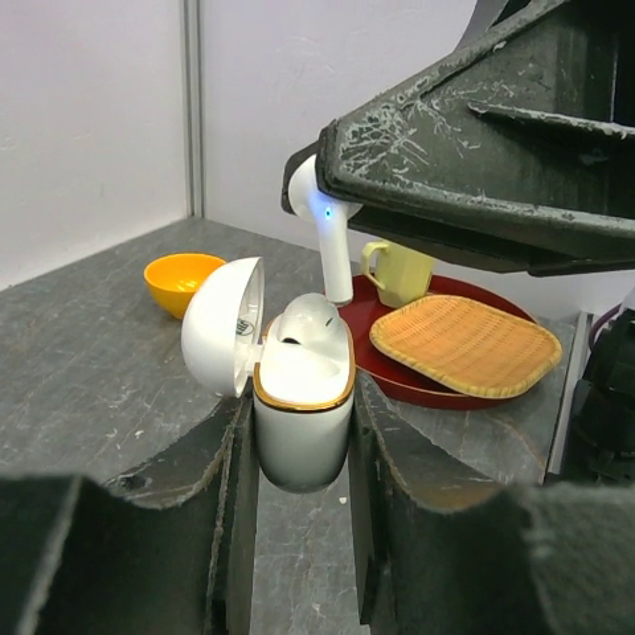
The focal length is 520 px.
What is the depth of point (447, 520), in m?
0.043
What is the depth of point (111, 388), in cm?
54.5
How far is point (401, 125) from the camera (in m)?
0.101
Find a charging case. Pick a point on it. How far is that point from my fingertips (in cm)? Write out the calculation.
Where the fingertips would meet: at (307, 384), depth ~ 14.9 cm
Charging case: at (300, 367), depth ~ 11.4 cm
Forward = object depth - fingertip depth = 11.4 - 14.9 = -3.5 cm
Right of the fingertips ~ -0.1 cm
Down from the fingertips ~ -0.8 cm
Total distance = sqrt(forward**2 + right**2 + down**2) = sqrt((-3.5)**2 + (-0.1)**2 + (-0.8)**2) = 3.6 cm
